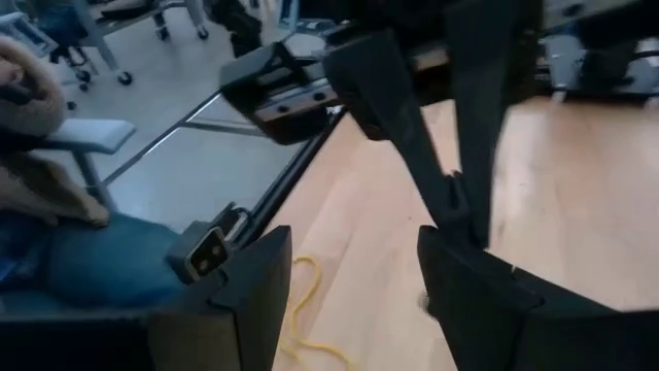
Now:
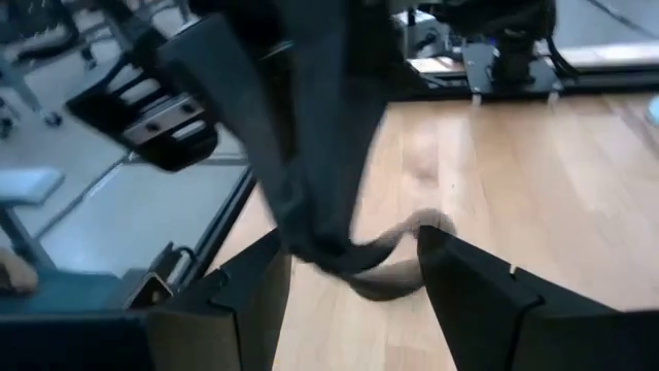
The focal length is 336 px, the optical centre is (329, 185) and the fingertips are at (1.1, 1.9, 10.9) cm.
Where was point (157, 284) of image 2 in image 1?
[216, 240]
